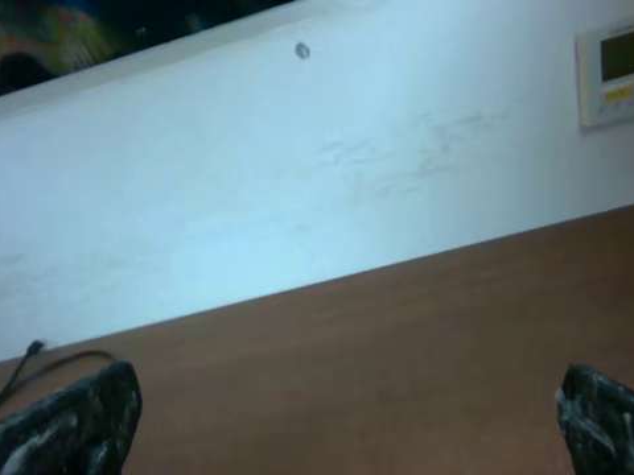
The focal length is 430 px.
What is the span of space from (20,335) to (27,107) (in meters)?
0.393

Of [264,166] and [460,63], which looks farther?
[264,166]

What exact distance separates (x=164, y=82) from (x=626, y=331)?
0.617 meters

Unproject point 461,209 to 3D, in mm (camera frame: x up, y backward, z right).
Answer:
(43, -627, 217)

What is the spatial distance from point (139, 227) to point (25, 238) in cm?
17.7

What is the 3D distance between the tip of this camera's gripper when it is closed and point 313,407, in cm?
39.0

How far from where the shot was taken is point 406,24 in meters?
0.530

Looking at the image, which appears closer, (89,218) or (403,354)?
(403,354)

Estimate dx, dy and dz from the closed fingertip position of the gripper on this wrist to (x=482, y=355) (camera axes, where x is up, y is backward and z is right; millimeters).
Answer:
(-91, -349, 169)

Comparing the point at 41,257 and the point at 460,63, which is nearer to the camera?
the point at 460,63

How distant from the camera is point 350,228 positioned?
64.9cm

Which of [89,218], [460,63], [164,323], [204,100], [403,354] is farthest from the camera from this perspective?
[164,323]

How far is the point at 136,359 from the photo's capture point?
65.5 centimetres

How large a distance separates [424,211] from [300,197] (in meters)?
0.186

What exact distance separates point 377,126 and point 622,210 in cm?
39.2

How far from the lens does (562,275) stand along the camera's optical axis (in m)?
0.519

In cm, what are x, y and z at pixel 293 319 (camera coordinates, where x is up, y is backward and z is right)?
(-11.7, -61.7, -3.1)

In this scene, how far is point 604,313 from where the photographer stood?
0.439 meters

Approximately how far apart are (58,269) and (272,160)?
0.389m

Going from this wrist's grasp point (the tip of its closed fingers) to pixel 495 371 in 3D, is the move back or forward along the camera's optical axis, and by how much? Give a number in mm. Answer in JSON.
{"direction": "forward", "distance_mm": 325}

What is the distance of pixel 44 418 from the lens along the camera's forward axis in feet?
0.232

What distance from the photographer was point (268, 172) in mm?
619

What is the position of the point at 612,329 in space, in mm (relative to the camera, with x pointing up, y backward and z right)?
(-95, -417, 305)

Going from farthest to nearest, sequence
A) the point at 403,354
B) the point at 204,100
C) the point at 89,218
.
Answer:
the point at 89,218
the point at 204,100
the point at 403,354

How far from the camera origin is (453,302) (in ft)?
1.768

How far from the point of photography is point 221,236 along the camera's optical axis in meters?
0.665

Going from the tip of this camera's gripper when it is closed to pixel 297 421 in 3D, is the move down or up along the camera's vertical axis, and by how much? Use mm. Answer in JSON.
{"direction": "down", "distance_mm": 157}
